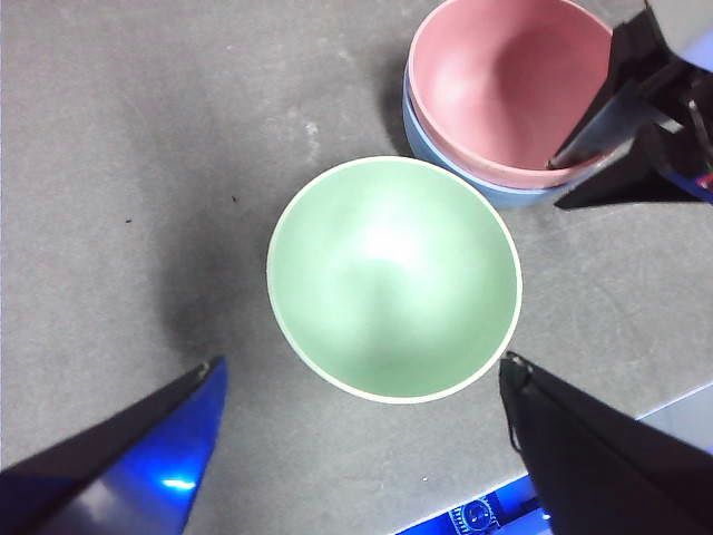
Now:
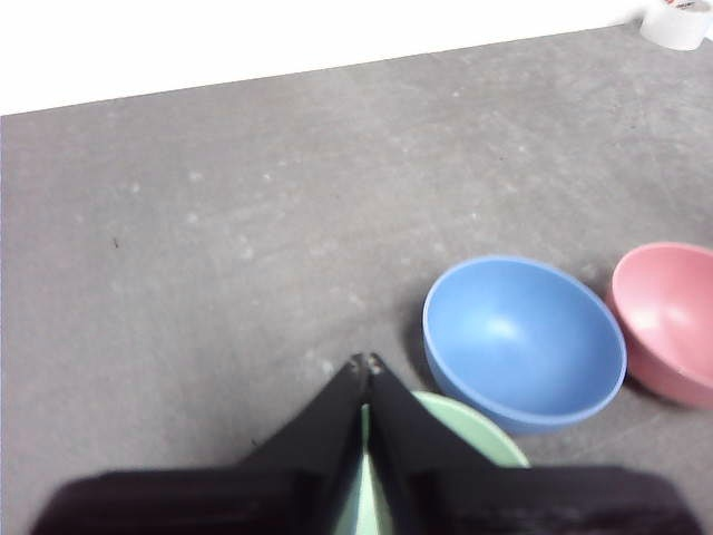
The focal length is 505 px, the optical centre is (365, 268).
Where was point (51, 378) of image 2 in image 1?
[8, 115]
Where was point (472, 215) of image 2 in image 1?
out of view
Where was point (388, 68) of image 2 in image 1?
out of view
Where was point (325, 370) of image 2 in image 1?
[309, 132]
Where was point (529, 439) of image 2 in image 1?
[510, 214]
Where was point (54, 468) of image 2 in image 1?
[25, 208]
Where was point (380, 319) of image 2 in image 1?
[371, 80]
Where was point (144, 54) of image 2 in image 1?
out of view
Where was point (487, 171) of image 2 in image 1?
out of view
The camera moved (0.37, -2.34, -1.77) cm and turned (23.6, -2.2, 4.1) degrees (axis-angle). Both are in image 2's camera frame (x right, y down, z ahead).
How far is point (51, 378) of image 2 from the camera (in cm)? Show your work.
In image 1: (8, 115)
Lens distortion: small
Without the rotation = (8, 115) rotated by (-23.6, 2.2, -4.1) degrees = (43, 353)
Disparity in y = 353 - 378 = -25 px
Pixels from centre = 353 - 268 = 85 px
Depth = (focal length · move down - pixels from centre · move ahead) / disparity = (505 · (-2.34) - 85 · (-1.77)) / (-25) = (-1181.7 - (-150.45)) / (-25) = -1031.25 / (-25) = 41.2 cm
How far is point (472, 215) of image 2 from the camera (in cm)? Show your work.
In image 1: out of view, so can't triangulate
Estimated depth ≈ 58.2 cm
